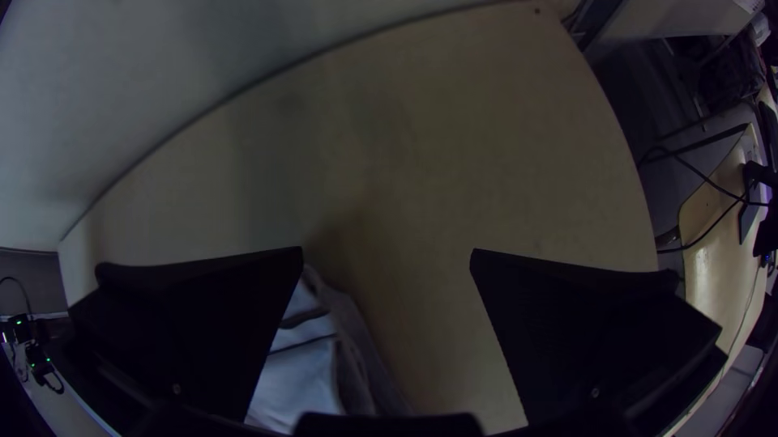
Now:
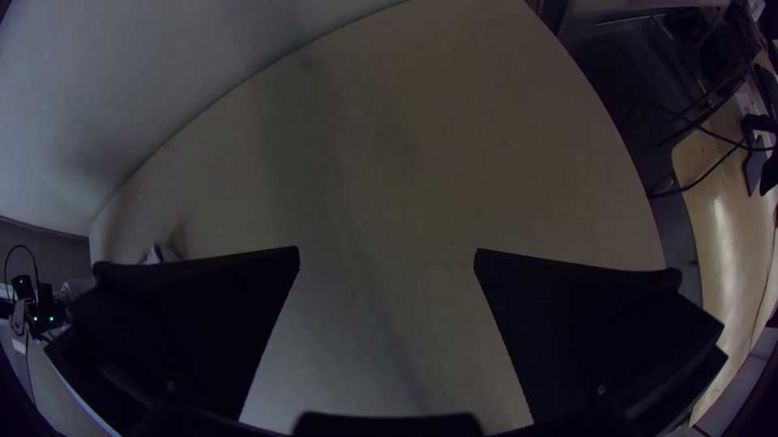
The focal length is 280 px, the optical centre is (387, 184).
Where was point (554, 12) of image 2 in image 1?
[583, 37]
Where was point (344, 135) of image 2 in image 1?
[338, 220]
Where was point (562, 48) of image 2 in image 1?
[612, 113]
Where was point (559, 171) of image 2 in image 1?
hidden
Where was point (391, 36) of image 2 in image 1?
[403, 71]
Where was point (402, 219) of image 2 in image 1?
[411, 331]
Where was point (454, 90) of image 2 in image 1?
[485, 168]
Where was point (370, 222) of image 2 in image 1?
[373, 332]
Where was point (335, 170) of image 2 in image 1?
[327, 266]
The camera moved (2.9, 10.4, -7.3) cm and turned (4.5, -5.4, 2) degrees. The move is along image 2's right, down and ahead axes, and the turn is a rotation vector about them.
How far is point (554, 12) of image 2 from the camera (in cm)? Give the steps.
Match in image 1: (583, 37)
Lens distortion: too large to triangulate
Depth ~ 40.8 cm
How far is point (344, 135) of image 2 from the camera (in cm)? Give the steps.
Match in image 1: (338, 220)
Lens distortion: small
Without the rotation = (338, 220) rotated by (-4.5, 5.4, -2) degrees = (366, 243)
Disparity in y = 243 - 135 = 108 px
Pixels from centre = 243 - 184 = 59 px
Depth = (focal length * move down - pixels from centre * move ahead) / disparity = (280 * 10.4 - 59 * (-7.3)) / 108 = (2912 - (-430.7)) / 108 = 3342.7 / 108 = 31.0 cm
